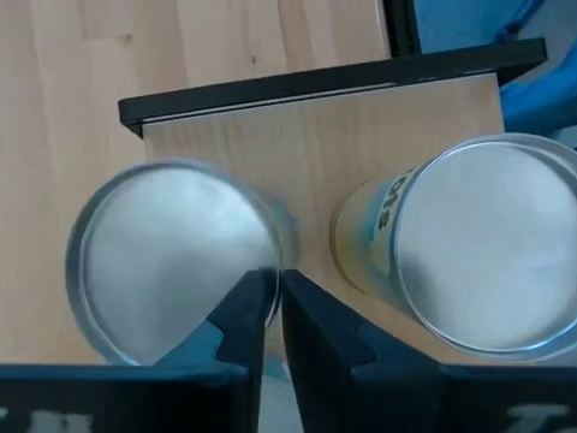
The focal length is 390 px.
From the camera's perspective, should a hand pushing the yellow-green label at (364, 238) sideways away from the gripper start on its right or left side?
Answer:
Left.
Pushing the shelf board at (387, 132) from its right side in the image, would it travel toward the middle or the edge of the photo?
Answer:
The middle.
